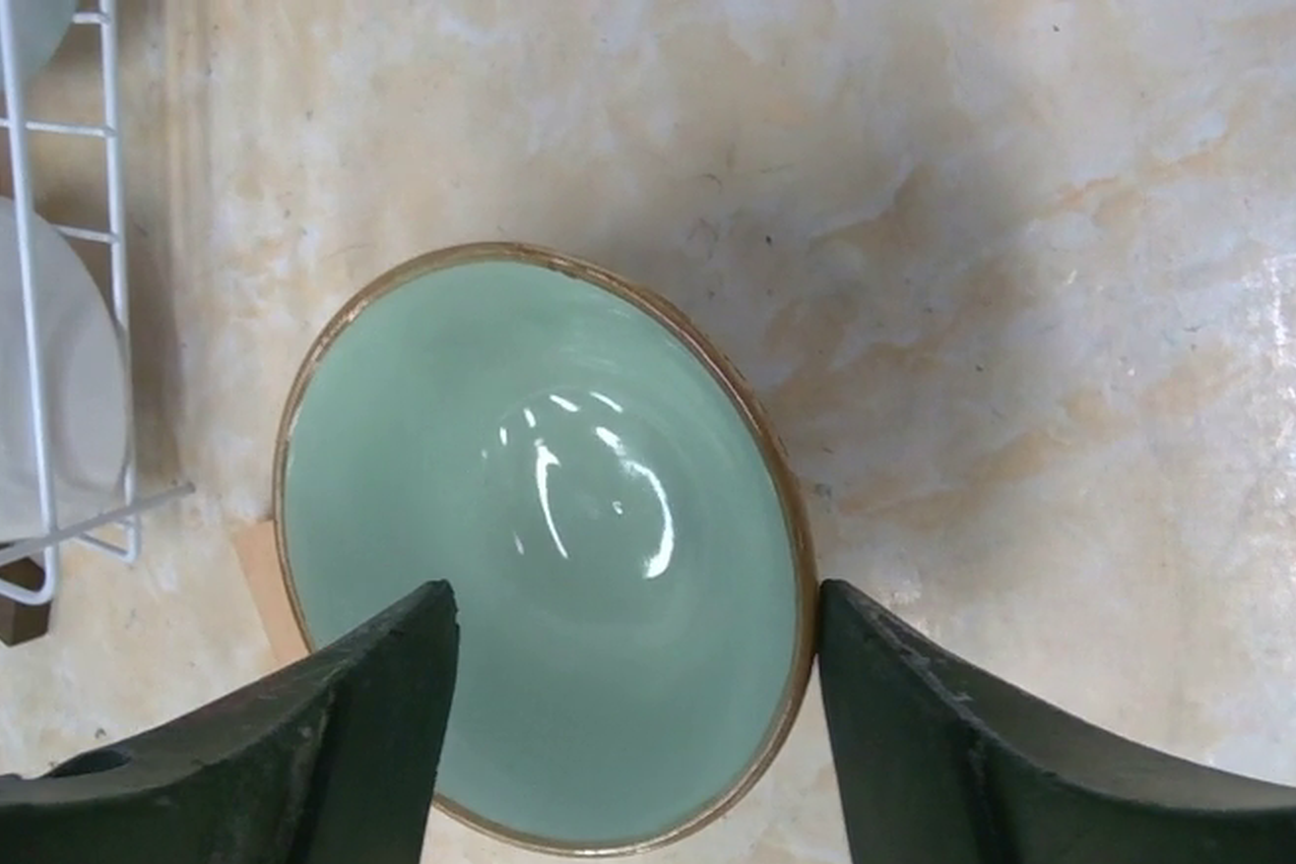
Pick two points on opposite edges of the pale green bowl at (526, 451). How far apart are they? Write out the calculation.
True span: about 11.3 cm
Edge pixels: (352, 302), (750, 785)
Apparent span = sqrt((750 - 352)^2 + (785 - 302)^2) = 626 px
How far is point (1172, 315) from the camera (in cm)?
16.2
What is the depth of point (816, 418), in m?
0.20
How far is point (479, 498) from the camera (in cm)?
18.6
